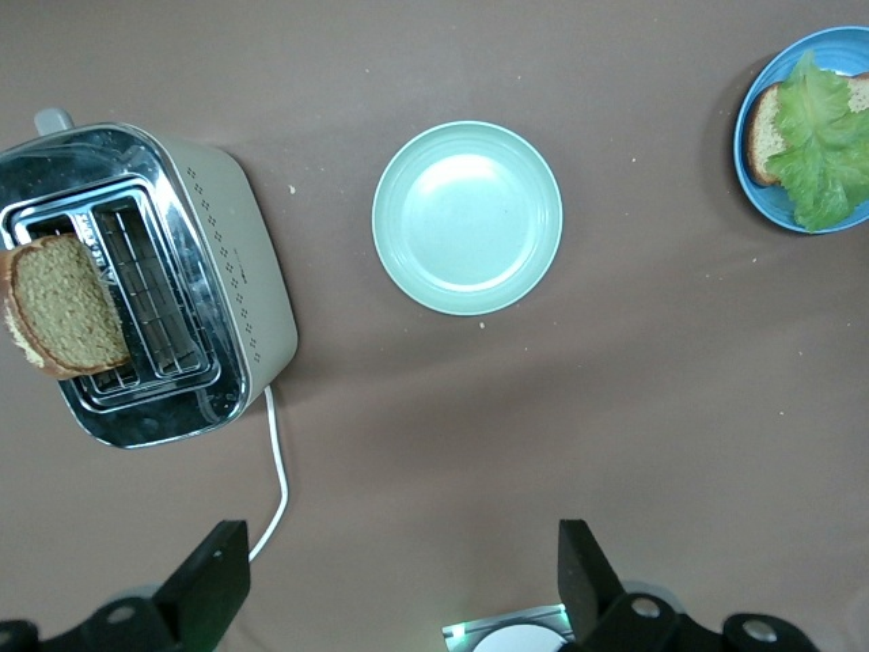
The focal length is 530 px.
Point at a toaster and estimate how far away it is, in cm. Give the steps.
Pixel: (160, 207)
Edge pixels: (91, 125), (211, 430)
Size in pixels = √((211 − 91)² + (430 − 125)²) = 328 px
Physical size ≈ 24.5 cm
Depth = focal length × physical size ÷ size in pixels = 530 × 24.5 ÷ 328 = 39.6 cm
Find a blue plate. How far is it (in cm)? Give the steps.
Pixel: (466, 216)
Edge pixels: (467, 121), (467, 314)
Size in pixels = 314 − 121 = 193 px
Physical size ≈ 19.9 cm
Depth = focal length × physical size ÷ size in pixels = 530 × 19.9 ÷ 193 = 54.6 cm
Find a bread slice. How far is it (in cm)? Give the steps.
Pixel: (59, 311)
Edge pixels: (33, 242), (81, 374)
Size in pixels = √((81 − 33)² + (374 − 242)²) = 140 px
Physical size ≈ 10.0 cm
Depth = focal length × physical size ÷ size in pixels = 530 × 10.0 ÷ 140 = 37.9 cm
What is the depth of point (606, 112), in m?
0.548
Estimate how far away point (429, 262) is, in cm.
57.6
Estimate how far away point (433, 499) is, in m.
0.649
